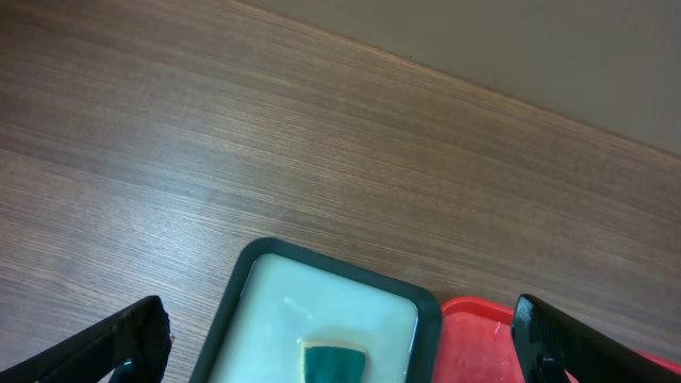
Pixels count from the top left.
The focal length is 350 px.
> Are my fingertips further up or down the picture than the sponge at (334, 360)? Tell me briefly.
The fingertips are further up in the picture.
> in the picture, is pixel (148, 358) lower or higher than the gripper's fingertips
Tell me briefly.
In the picture, pixel (148, 358) appears lower than the gripper's fingertips.
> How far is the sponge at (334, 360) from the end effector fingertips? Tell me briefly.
Right now, the sponge at (334, 360) is 8.7 inches from the gripper tips.
